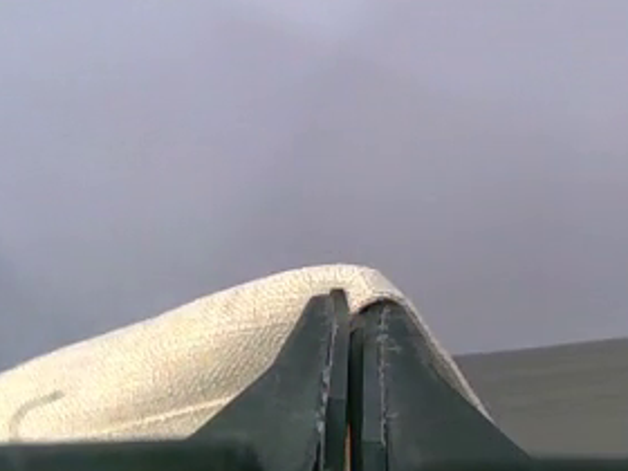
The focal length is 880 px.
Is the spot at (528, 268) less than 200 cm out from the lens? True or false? true
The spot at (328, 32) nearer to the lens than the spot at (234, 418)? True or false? false
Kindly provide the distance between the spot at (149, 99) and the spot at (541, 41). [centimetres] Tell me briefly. I get 36.9 cm.
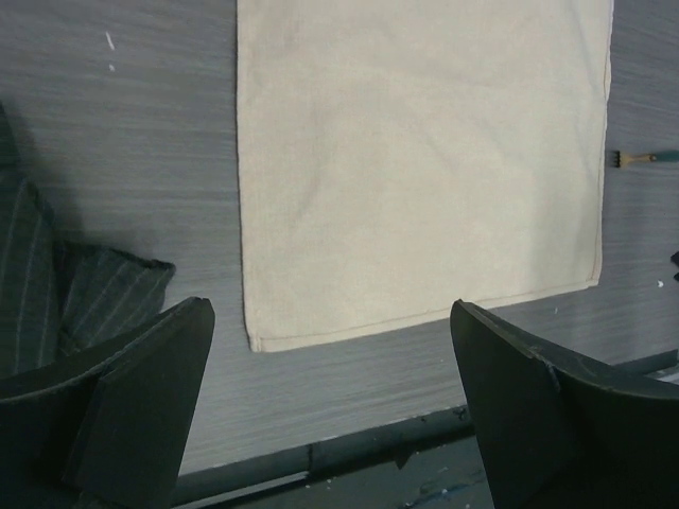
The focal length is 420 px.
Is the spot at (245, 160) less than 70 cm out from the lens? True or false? true
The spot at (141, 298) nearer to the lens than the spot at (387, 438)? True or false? true
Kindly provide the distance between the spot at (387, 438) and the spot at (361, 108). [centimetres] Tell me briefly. I get 34.0 cm.
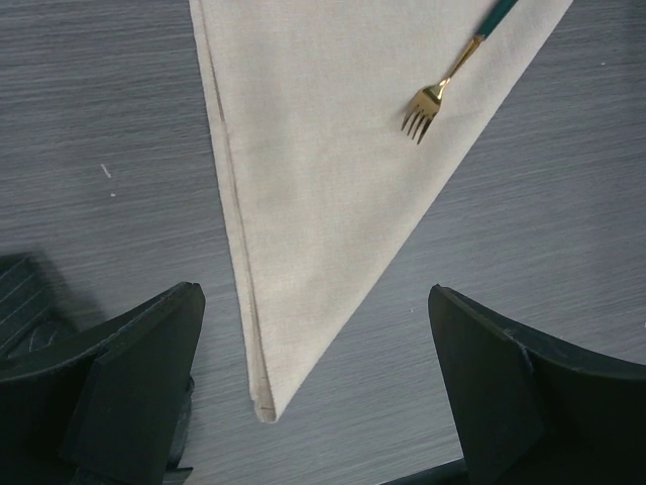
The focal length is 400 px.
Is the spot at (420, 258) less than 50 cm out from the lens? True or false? true
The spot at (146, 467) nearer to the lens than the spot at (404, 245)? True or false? true
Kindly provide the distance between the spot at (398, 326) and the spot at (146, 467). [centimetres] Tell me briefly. I get 28.8 cm.
